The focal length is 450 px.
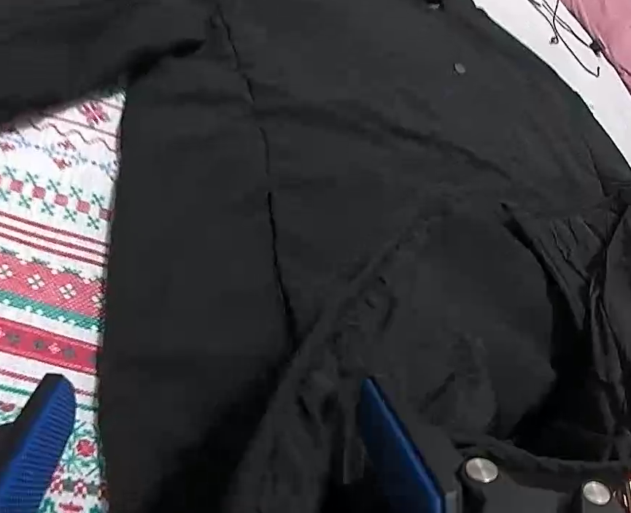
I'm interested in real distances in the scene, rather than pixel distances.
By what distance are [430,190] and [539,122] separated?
11.32 inches

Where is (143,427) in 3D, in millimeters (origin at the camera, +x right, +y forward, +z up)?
(-63, 150, -65)

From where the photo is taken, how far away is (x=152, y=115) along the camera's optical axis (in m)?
0.207

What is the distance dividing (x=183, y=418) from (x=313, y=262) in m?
0.100

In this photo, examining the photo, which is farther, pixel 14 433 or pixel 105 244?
pixel 105 244

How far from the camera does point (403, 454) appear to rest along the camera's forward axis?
8.6 centimetres

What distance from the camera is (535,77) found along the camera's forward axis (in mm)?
523

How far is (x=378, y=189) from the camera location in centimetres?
26.9

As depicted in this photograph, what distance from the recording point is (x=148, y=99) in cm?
20.9

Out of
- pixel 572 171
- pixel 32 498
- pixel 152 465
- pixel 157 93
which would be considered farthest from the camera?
pixel 572 171

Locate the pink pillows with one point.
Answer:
(626, 26)

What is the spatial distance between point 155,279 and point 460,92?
1.128 feet

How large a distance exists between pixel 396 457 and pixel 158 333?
0.378 feet

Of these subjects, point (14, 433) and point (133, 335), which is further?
point (133, 335)

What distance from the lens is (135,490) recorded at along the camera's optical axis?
0.137m

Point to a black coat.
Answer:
(378,157)

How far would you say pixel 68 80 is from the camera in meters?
0.172

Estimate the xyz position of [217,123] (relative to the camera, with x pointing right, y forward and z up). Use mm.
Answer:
(-50, 225, 71)

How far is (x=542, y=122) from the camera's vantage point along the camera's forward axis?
1.573ft
